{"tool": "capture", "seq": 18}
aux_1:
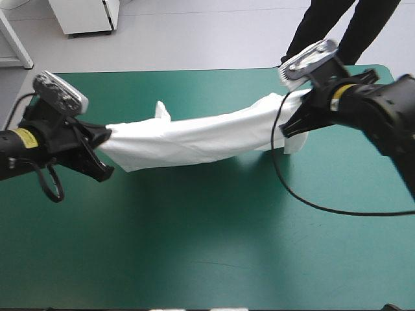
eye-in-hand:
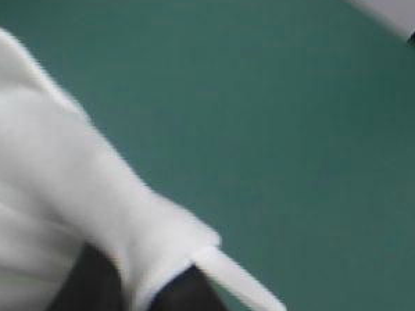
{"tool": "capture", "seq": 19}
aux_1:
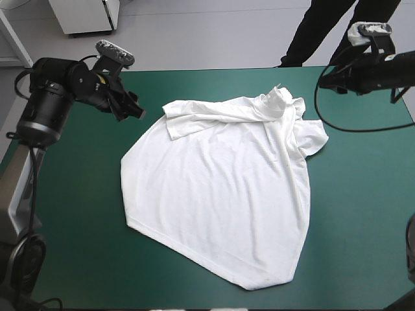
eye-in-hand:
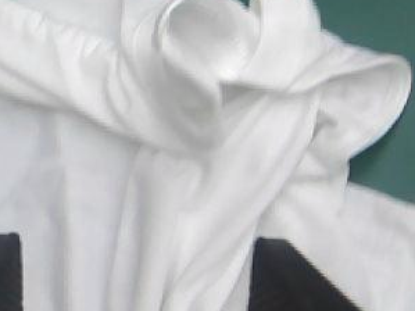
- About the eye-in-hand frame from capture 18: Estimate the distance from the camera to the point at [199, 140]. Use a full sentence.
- Relative to the camera, the point at [199, 140] sits at a depth of 546 millimeters.
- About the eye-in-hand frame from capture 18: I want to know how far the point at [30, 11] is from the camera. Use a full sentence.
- The range from the camera to the point at [30, 11] is 518 millimeters.
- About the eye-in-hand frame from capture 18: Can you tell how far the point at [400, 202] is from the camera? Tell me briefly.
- The depth of the point at [400, 202] is 604 millimeters.
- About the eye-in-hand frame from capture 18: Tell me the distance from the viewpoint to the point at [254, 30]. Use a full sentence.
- Seen from the camera, the point at [254, 30] lies at a depth of 603 millimeters.
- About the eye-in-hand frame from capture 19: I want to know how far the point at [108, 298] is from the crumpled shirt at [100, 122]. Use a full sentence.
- The real-world distance between the point at [108, 298] and the crumpled shirt at [100, 122] is approximately 108 millimeters.
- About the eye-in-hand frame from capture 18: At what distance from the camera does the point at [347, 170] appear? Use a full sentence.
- From the lens, the point at [347, 170] is about 594 millimeters away.
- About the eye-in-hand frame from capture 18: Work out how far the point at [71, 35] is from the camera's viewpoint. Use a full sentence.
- Relative to the camera, the point at [71, 35] sits at a depth of 526 millimeters.
